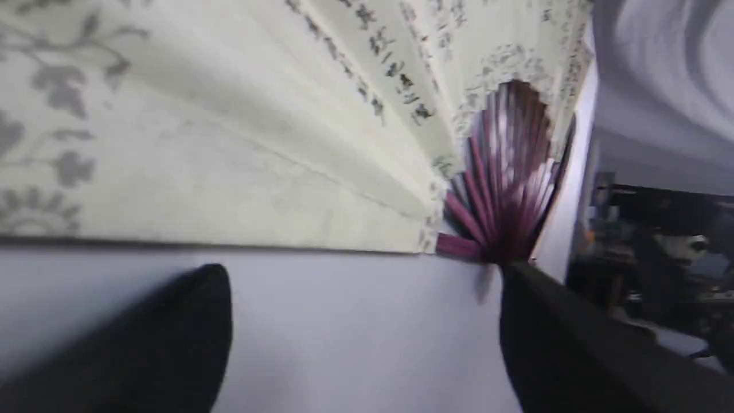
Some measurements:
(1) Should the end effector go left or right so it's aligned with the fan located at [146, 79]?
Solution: Pretty sure it's left.
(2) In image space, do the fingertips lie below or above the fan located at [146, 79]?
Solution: The fingertips appear below the fan located at [146, 79] in the frame.
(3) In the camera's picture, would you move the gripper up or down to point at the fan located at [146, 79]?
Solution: It's up.
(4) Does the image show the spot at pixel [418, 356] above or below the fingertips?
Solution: In the image, the spot at pixel [418, 356] is below the fingertips.
